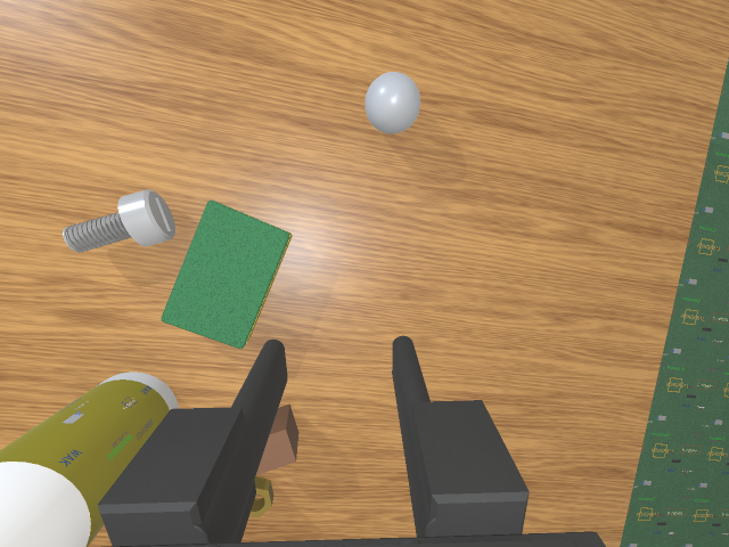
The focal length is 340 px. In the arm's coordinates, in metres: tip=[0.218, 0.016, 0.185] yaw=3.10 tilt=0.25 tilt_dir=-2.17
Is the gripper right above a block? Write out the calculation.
Block: pixel (280, 441)
Going straight down, the gripper lands at: (326, 294)
Gap right in the image ~ -0.040 m
Gap up in the image ~ -0.105 m
Image right, in the arm's axes = (cos(yaw), sin(yaw)) = (cos(3.10), sin(3.10)) = (-0.999, 0.042)
Image up, in the arm's axes = (-sin(yaw), cos(yaw)) = (-0.042, -0.999)
Move = gap right * image right + gap up * image up = -0.040 * (-0.999, 0.042) + (-0.105) * (-0.042, -0.999) = (0.044, 0.103) m
Target = tip + move = (0.218, 0.016) + (0.044, 0.103) = (0.262, 0.119) m
Length of the move = sqrt(0.044**2 + 0.103**2) = 0.112 m
Lined up (within 0.02 m)? 0.112 >= 0.02, so no
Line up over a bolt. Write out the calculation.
Bolt: pixel (134, 217)
Going straight down, the gripper lands at: (326, 294)
Gap right in the image ~ -0.127 m
Gap up in the image ~ 0.066 m
Image right, in the arm's axes = (cos(yaw), sin(yaw)) = (cos(3.10), sin(3.10)) = (-0.999, 0.042)
Image up, in the arm's axes = (-sin(yaw), cos(yaw)) = (-0.042, -0.999)
Move = gap right * image right + gap up * image up = -0.127 * (-0.999, 0.042) + 0.066 * (-0.042, -0.999) = (0.124, -0.071) m
Target = tip + move = (0.218, 0.016) + (0.124, -0.071) = (0.342, -0.055) m
Length of the move = sqrt(0.124**2 + (-0.071)**2) = 0.143 m
Lined up before the move (within 0.02 m)? 0.143 >= 0.02, so no
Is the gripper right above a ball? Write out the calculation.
Ball: pixel (392, 103)
Going straight down, the gripper lands at: (326, 294)
Gap right in the image ~ 0.051 m
Gap up in the image ~ 0.142 m
Image right, in the arm's axes = (cos(yaw), sin(yaw)) = (cos(3.10), sin(3.10)) = (-0.999, 0.042)
Image up, in the arm's axes = (-sin(yaw), cos(yaw)) = (-0.042, -0.999)
Move = gap right * image right + gap up * image up = 0.051 * (-0.999, 0.042) + 0.142 * (-0.042, -0.999) = (-0.057, -0.140) m
Target = tip + move = (0.218, 0.016) + (-0.057, -0.140) = (0.161, -0.124) m
Length of the move = sqrt((-0.057)**2 + (-0.140)**2) = 0.151 m
Lined up (within 0.02 m)? 0.151 >= 0.02, so no
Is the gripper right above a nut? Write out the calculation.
Nut: pixel (264, 501)
Going straight down, the gripper lands at: (326, 294)
Gap right in the image ~ -0.061 m
Gap up in the image ~ -0.177 m
Image right, in the arm's axes = (cos(yaw), sin(yaw)) = (cos(3.10), sin(3.10)) = (-0.999, 0.042)
Image up, in the arm's axes = (-sin(yaw), cos(yaw)) = (-0.042, -0.999)
Move = gap right * image right + gap up * image up = -0.061 * (-0.999, 0.042) + (-0.177) * (-0.042, -0.999) = (0.068, 0.174) m
Target = tip + move = (0.218, 0.016) + (0.068, 0.174) = (0.286, 0.190) m
Length of the move = sqrt(0.068**2 + 0.174**2) = 0.187 m
Lined up (within 0.02 m)? 0.187 >= 0.02, so no
